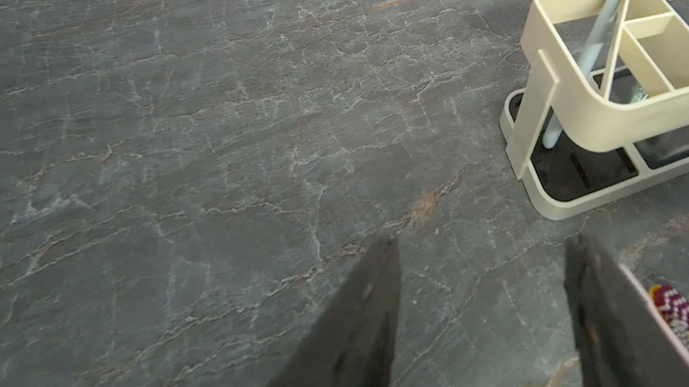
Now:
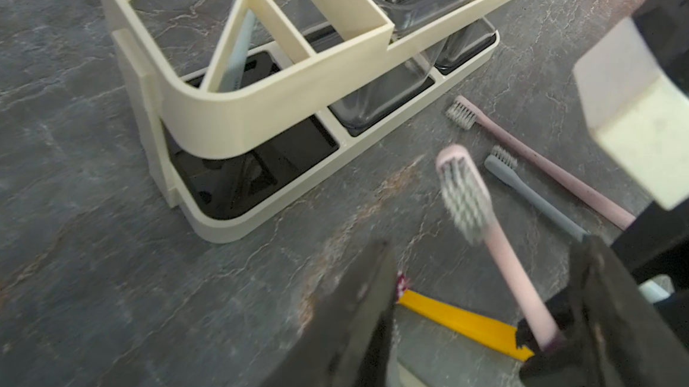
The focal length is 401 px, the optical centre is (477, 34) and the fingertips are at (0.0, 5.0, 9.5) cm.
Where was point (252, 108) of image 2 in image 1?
[625, 120]
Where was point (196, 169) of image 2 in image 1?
[537, 157]
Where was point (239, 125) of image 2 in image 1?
[612, 130]
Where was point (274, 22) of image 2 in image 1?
[637, 59]
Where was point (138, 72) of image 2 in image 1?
[555, 78]
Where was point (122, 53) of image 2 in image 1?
[541, 64]
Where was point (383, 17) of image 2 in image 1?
out of view
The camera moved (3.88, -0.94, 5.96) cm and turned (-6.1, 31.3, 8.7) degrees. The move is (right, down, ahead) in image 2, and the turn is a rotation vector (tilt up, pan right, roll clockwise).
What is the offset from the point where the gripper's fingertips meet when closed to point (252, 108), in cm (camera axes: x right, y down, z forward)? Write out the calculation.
Match in image 1: (625, 120)
Lens distortion: small
Corrected for the turn = (625, 120) rotated by (6.1, -31.3, -8.7) degrees = (406, 67)
Parallax in x = 406 - 252 = 154 px
Pixels from centre = 406 - 477 = -71 px
Depth = (focal length * move right - pixels from centre * move ahead) / parallax = (401 * 3.88 - (-71) * 5.96) / 154 = (1555.88 - (-423.16)) / 154 = 1979.04 / 154 = 12.9 cm
Right of the camera ~ -7.3 cm
Down from the camera ~ 2.2 cm
Offset = (right, down, depth) - fingertips = (-7.3, 2.2, 12.9) - (0.0, 5.0, 9.5) = (-7.3, -2.8, 3.4) cm
Would closing now pinch that exact spot? no
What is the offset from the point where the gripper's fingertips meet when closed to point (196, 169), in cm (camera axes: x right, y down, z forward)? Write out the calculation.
Match in image 1: (537, 157)
Lens distortion: small
Corrected for the turn = (537, 157) rotated by (6.1, -31.3, -8.7) degrees = (327, 123)
Parallax in x = 327 - 196 = 131 px
Pixels from centre = 327 - 477 = -150 px
Depth = (focal length * move right - pixels from centre * move ahead) / parallax = (401 * 3.88 - (-150) * 5.96) / 131 = (1555.88 - (-894)) / 131 = 2449.88 / 131 = 18.7 cm
Right of the camera ~ -13.1 cm
Down from the camera ~ 5.9 cm
Offset = (right, down, depth) - fingertips = (-13.1, 5.9, 18.7) - (0.0, 5.0, 9.5) = (-13.1, 0.9, 9.2) cm
Would closing now pinch that exact spot? no
